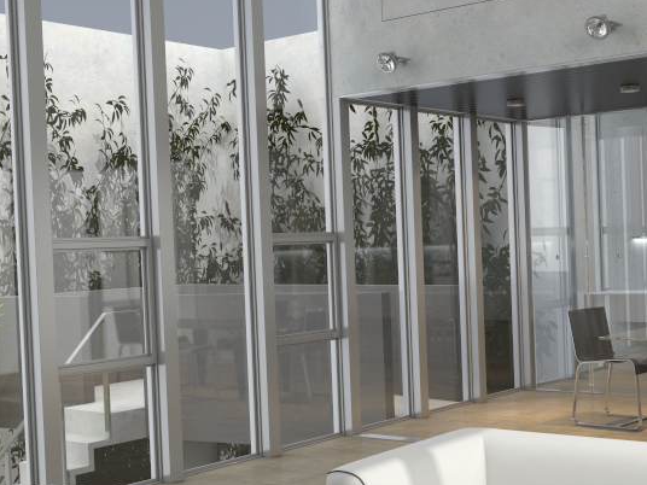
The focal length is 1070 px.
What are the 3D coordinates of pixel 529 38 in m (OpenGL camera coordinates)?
(1.42, 1.42, -7.32)

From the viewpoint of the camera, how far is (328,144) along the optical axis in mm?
8558

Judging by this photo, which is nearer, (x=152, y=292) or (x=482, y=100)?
(x=152, y=292)

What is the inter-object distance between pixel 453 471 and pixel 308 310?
13.8ft

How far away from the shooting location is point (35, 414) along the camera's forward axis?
21.4 feet

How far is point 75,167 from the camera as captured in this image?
22.4 feet

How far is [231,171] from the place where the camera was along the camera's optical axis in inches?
306

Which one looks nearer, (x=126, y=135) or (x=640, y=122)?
(x=126, y=135)

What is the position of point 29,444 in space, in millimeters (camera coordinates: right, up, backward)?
(-1722, -1195, -6515)

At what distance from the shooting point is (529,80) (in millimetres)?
7865

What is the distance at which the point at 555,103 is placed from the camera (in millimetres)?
9232

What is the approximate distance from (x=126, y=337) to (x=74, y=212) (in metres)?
0.87

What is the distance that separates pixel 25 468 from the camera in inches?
256

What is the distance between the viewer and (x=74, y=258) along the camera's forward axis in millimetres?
6796

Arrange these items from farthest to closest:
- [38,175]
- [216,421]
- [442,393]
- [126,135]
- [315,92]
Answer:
1. [442,393]
2. [315,92]
3. [216,421]
4. [126,135]
5. [38,175]

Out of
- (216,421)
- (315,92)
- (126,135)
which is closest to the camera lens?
(126,135)

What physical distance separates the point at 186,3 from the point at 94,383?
265 cm

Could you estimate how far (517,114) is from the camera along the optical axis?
997 centimetres

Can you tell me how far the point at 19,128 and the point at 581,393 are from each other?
19.5 ft

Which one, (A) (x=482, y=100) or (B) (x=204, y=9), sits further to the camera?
(A) (x=482, y=100)

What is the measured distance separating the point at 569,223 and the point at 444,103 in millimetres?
2029

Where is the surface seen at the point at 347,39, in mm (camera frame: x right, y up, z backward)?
(190, 1589, -8435)

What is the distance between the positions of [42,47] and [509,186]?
17.5 feet
